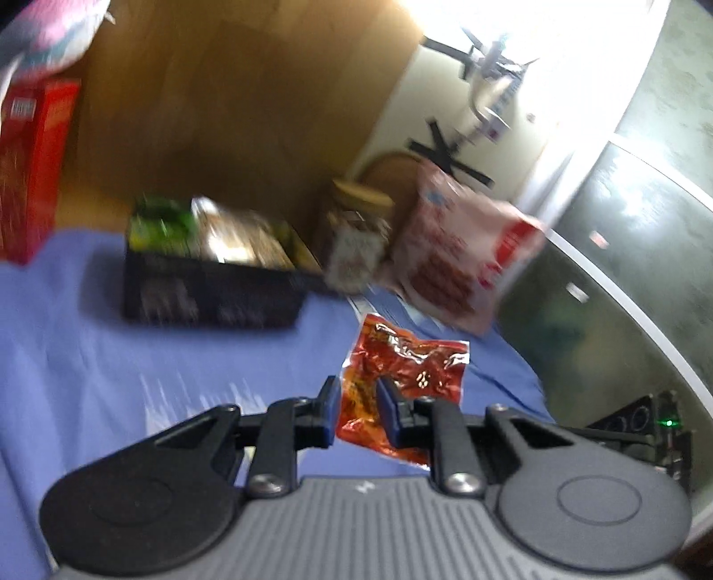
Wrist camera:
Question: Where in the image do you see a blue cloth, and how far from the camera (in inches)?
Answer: (89, 357), 8.1 inches

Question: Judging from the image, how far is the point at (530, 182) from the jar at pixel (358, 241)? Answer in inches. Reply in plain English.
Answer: Taking depth into account, the point at (530, 182) and the jar at pixel (358, 241) are 18.8 inches apart.

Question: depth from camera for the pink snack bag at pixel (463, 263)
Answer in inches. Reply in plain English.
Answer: The pink snack bag at pixel (463, 263) appears at a camera distance of 20.4 inches.

